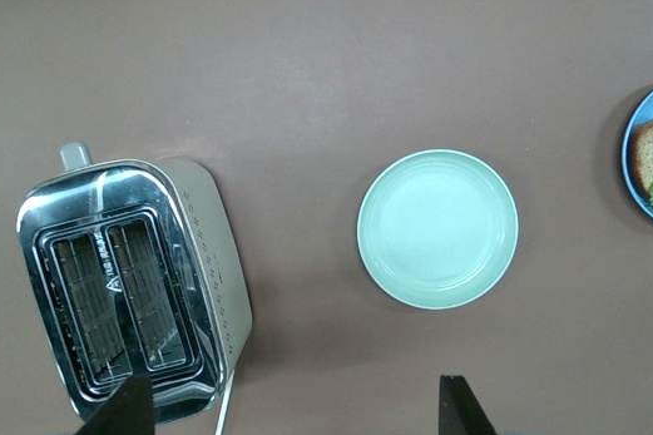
Prompt: Which side edge, right or left, would the slice located at column 646, row 149 leave the frame through if it took the shortest horizontal path out?
Response: Right.

Prompt: Would nudging the slice located at column 646, row 149 rightward in the camera's view give it more room from the toaster located at column 133, row 266?
Response: Yes.

